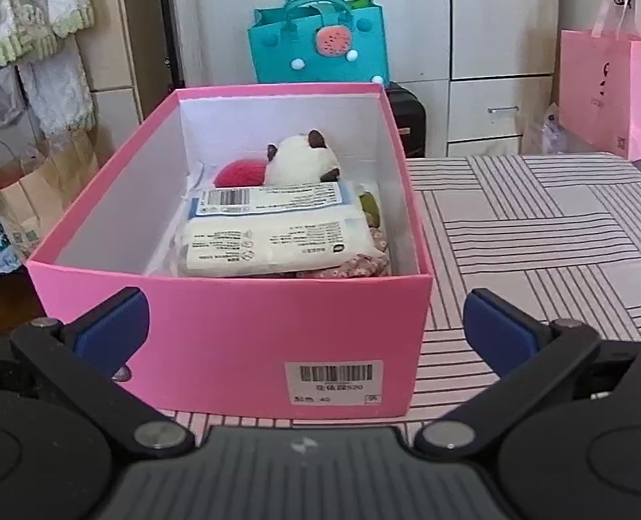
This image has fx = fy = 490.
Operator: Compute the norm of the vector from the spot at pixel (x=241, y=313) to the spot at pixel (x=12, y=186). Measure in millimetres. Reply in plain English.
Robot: The 3D distance between the spot at pixel (x=241, y=313) and the spot at pixel (x=12, y=186) comes to 1036 millimetres.
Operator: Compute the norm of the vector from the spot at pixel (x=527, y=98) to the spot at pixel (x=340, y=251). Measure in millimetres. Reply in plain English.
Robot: The 3D distance between the spot at pixel (x=527, y=98) and the spot at pixel (x=340, y=251) comes to 1242 millimetres.
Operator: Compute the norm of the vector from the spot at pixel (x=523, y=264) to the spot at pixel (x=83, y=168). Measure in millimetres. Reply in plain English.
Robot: The 3D distance between the spot at pixel (x=523, y=264) and the spot at pixel (x=83, y=168) comes to 1144 millimetres.
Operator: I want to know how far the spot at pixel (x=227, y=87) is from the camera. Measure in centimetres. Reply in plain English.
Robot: The depth of the spot at pixel (x=227, y=87) is 44.6 centimetres.
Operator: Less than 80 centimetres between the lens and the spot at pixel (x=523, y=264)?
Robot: Yep
